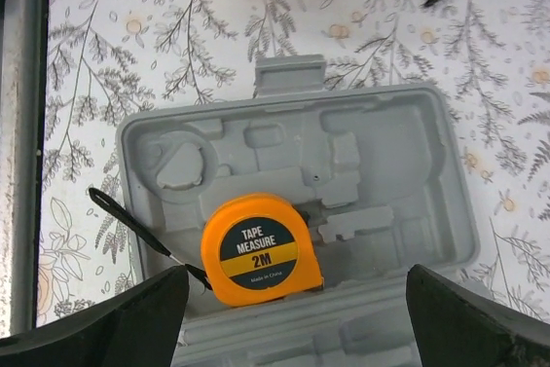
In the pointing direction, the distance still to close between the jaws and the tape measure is 35 millimeters.
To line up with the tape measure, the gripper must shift left.
